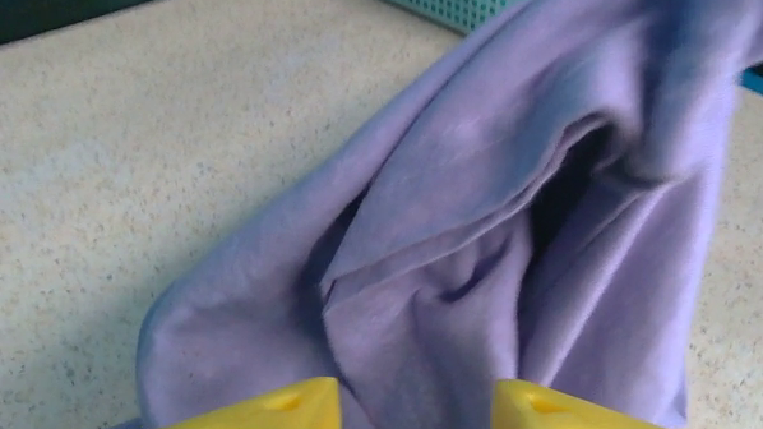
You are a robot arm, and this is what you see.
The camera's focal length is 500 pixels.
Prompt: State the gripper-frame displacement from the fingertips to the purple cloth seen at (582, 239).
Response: 1.4 inches right, 0.8 inches up, 1.1 inches forward

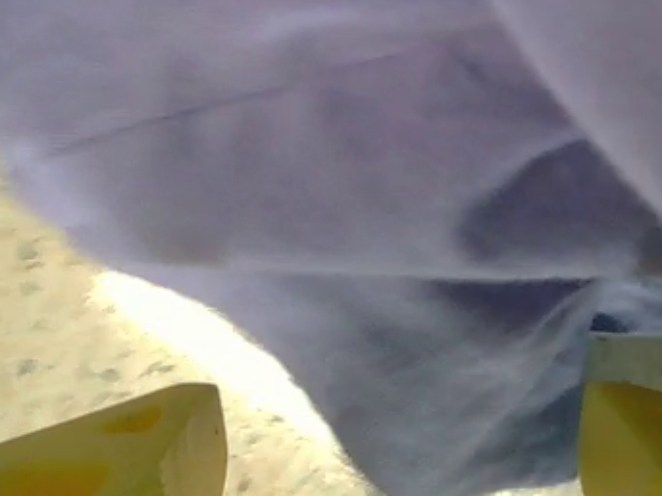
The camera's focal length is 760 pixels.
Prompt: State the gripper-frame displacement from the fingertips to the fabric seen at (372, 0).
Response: 0.1 inches left, 2.0 inches up, 0.4 inches forward

